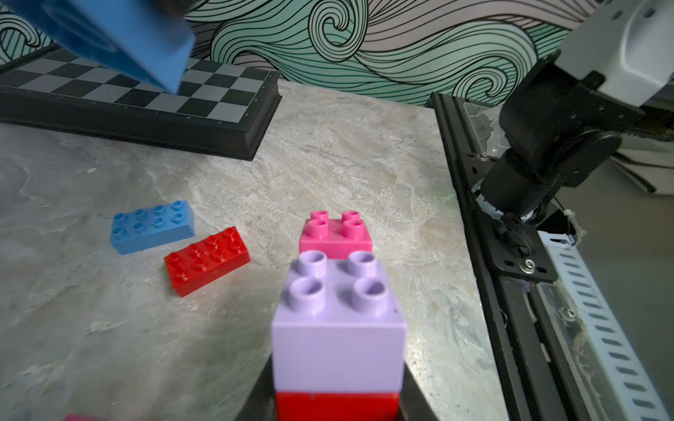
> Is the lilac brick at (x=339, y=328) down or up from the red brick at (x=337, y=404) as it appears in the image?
up
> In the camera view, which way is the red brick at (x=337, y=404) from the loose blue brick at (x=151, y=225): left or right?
right
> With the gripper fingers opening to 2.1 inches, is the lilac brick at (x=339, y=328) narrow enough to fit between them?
yes
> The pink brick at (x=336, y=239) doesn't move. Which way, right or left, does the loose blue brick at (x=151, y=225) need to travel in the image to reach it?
right
